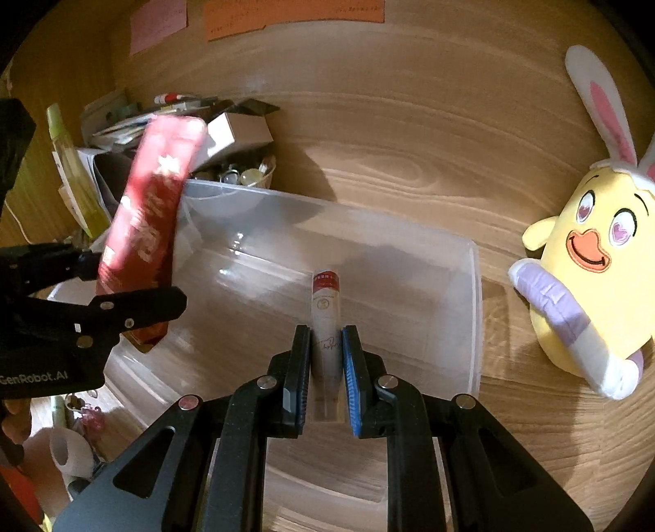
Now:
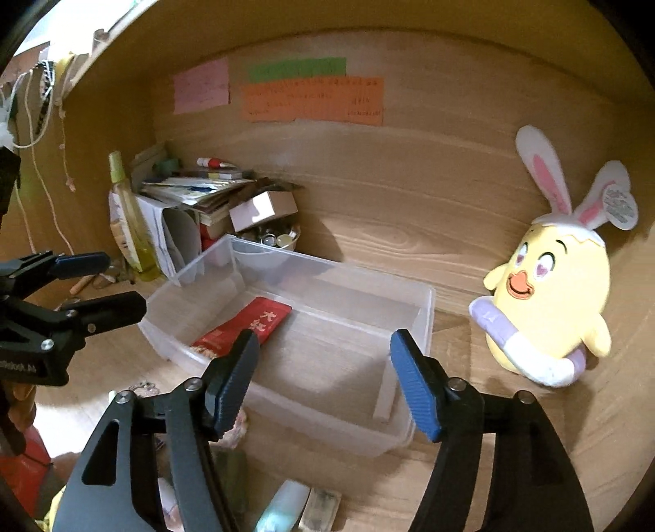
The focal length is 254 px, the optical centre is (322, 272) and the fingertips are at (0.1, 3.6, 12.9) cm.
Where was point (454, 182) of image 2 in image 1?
[486, 99]
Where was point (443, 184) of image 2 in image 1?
[471, 100]
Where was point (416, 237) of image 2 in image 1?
[434, 171]
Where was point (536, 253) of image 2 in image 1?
[609, 208]
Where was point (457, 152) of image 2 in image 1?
[489, 60]
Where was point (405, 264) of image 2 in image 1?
[418, 208]
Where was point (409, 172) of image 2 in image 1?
[424, 82]
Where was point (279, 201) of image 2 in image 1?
[243, 126]
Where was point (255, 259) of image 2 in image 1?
[213, 204]
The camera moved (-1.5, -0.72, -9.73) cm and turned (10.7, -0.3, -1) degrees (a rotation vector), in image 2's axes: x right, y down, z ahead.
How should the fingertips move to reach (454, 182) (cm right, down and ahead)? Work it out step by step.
Same point in image 1: (486, 99)
Lens distortion: too large to triangulate
Depth ≈ 26.9 cm
Right of the camera ≈ 16.3 cm
Down from the camera ≈ -11.1 cm
Offset = (right, down, depth) - fingertips = (16.3, -11.1, 26.9) - (0.1, 3.6, 12.9) = (16.2, -14.7, 14.0) cm
Is that point where the fingertips would close? no
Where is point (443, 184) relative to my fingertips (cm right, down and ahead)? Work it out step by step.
Same point in image 1: (471, 100)
Lens distortion: too large to triangulate
Depth ≈ 27.7 cm
Right of the camera ≈ 15.0 cm
Down from the camera ≈ -11.0 cm
Offset = (right, down, depth) - fingertips = (15.0, -11.0, 27.7) - (0.1, 3.6, 12.9) = (14.9, -14.6, 14.8) cm
Is that point where the fingertips would close? no
